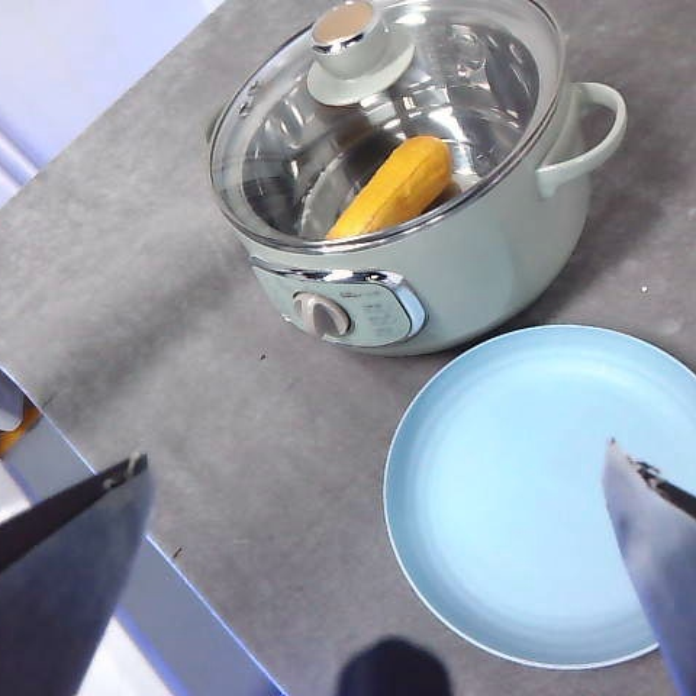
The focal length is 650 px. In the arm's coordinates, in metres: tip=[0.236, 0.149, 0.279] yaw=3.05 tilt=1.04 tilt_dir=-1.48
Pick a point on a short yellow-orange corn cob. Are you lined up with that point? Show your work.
Short yellow-orange corn cob: pixel (395, 187)
Going straight down, the gripper lands at: (528, 694)
Gap right in the image ≈ -0.044 m
Gap up in the image ≈ 0.299 m
Image right, in the arm's axes = (cos(yaw), sin(yaw)) = (cos(3.05), sin(3.05)) = (-0.996, 0.091)
Image up, in the arm's axes = (-sin(yaw), cos(yaw)) = (-0.091, -0.996)
Move = gap right × image right + gap up × image up = -0.044 × (-0.996, 0.091) + 0.299 × (-0.091, -0.996) = (0.017, -0.302) m
New position = tip + move = (0.236, 0.149) + (0.017, -0.302) = (0.253, -0.153) m
Distance to move = √(0.017² + (-0.302)²) = 0.302 m
Lined up (within 0.02 m)? 0.302 ≥ 0.02, so no
